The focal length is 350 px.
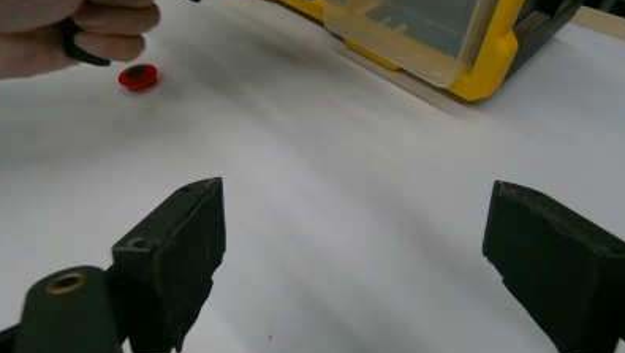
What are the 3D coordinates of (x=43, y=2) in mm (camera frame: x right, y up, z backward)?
(-142, 92, -183)

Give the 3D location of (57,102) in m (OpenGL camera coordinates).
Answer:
(-0.197, 0.058, -0.268)

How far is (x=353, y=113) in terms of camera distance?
0.25 meters

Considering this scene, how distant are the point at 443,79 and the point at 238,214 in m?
0.16

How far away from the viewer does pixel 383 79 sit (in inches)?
10.56

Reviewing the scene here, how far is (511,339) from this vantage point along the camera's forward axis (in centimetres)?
15.2

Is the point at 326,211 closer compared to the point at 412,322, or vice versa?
the point at 412,322

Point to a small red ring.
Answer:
[138, 76]

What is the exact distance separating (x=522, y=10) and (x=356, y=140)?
0.417 ft

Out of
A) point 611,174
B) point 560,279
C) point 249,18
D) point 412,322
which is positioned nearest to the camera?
point 560,279

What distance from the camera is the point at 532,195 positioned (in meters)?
0.08

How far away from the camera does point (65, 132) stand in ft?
0.81

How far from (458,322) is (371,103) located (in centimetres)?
15.5

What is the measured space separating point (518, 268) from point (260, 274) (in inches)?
4.87

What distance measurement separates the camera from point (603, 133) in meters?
0.23

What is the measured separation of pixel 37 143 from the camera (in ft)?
0.80

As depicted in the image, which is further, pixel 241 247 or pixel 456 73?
pixel 456 73

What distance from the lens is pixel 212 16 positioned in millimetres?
340
